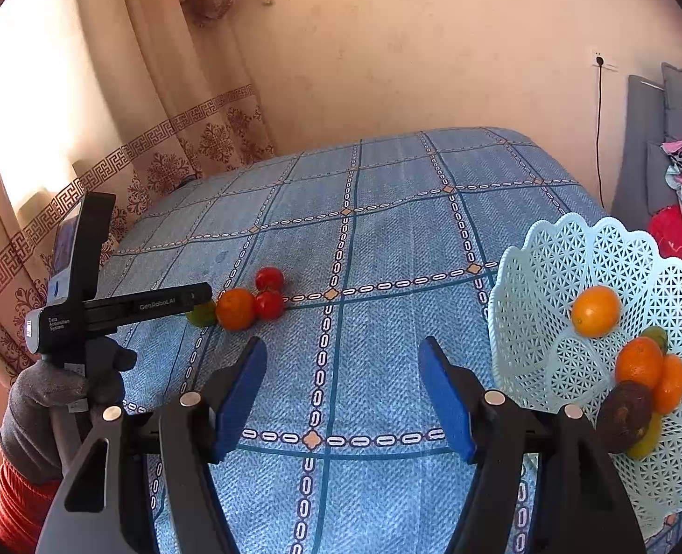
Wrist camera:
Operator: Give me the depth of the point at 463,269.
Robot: About 9.1 inches.
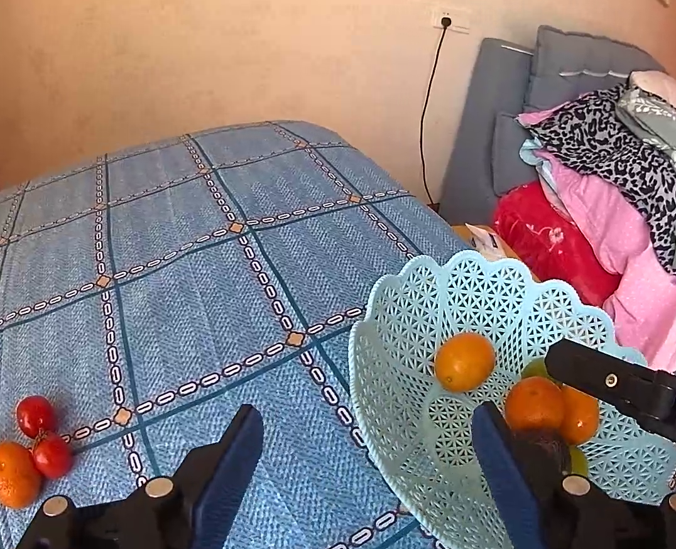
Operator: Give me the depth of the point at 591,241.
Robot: About 42.8 inches.
